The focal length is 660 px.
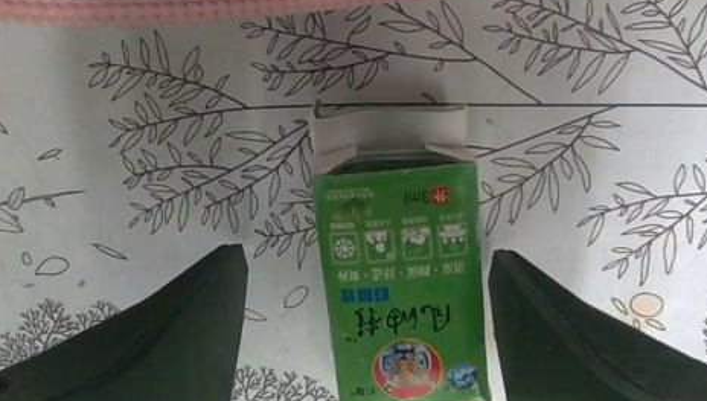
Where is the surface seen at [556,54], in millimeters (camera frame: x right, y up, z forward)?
(45, 33, 143)

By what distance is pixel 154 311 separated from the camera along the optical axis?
0.11m

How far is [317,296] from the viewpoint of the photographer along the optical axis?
0.529ft

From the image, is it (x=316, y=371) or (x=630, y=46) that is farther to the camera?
(x=316, y=371)

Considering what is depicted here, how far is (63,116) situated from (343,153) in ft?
0.21

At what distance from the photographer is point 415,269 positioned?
13.7cm

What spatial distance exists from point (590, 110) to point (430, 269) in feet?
0.17

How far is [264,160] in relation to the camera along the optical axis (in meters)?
0.15

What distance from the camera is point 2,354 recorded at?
0.555 ft

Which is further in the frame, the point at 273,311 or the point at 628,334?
the point at 273,311

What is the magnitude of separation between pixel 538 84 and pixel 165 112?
8.5cm

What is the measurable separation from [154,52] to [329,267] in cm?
6.2

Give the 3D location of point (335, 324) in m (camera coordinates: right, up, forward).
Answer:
(-0.004, -0.027, 0.143)

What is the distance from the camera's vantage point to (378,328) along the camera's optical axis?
0.14 metres

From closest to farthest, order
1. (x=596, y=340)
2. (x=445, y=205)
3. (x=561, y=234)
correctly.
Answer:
1. (x=596, y=340)
2. (x=445, y=205)
3. (x=561, y=234)

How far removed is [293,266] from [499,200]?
52 millimetres

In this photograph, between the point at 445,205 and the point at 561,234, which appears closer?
the point at 445,205

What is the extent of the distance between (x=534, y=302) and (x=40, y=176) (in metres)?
0.12

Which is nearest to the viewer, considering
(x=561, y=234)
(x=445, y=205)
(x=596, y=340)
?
(x=596, y=340)

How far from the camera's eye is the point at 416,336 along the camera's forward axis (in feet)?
0.46

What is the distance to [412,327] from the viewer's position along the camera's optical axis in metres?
0.14

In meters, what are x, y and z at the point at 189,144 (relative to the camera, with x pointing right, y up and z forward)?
(-0.038, 0.013, 0.153)

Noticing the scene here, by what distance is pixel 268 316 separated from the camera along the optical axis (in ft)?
0.54
